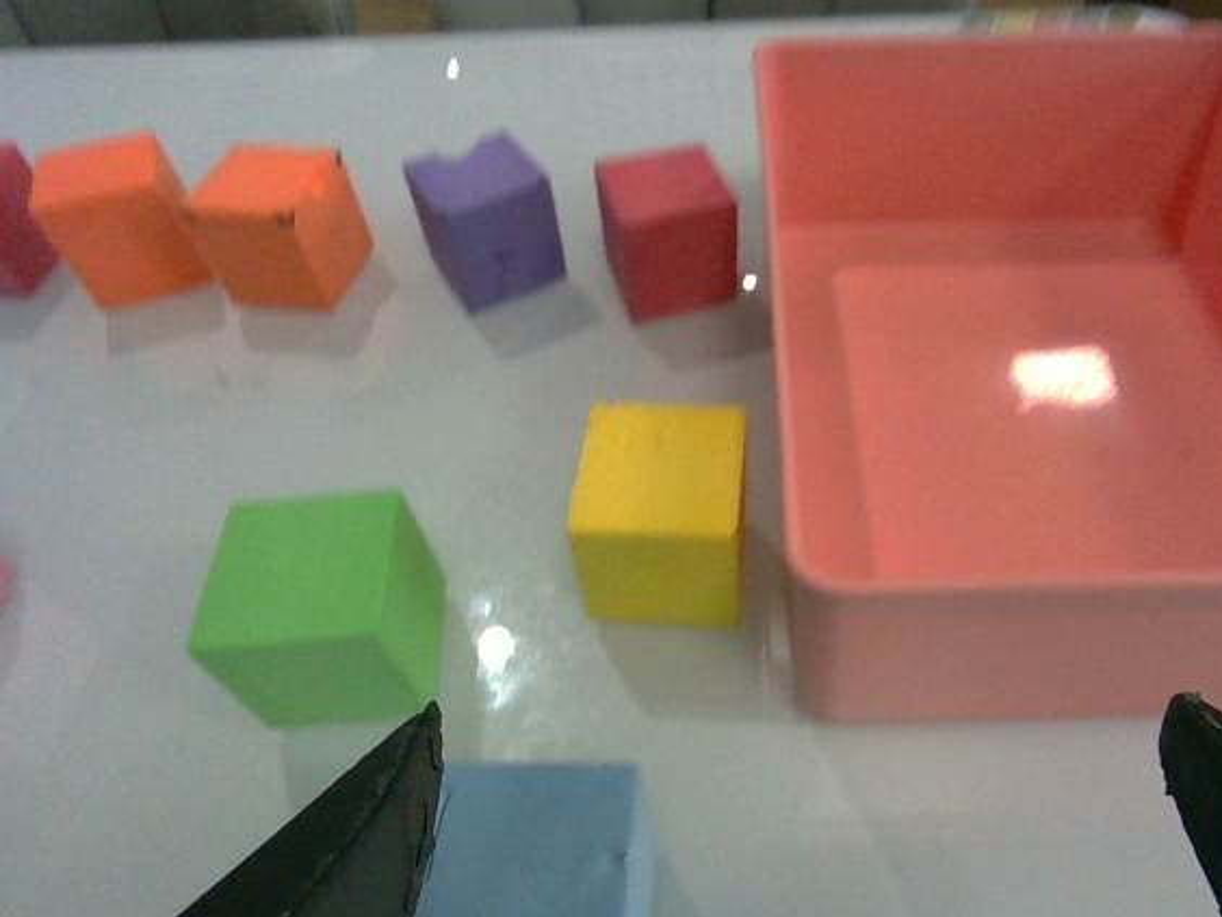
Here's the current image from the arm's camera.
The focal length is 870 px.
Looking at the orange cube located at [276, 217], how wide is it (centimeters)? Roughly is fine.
9 centimeters
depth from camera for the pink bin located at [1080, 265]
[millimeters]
471 millimeters
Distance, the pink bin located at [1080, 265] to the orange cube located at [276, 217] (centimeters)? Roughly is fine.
42 centimeters
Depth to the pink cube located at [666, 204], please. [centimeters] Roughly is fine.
42 centimeters
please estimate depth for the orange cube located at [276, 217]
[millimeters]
422 millimeters
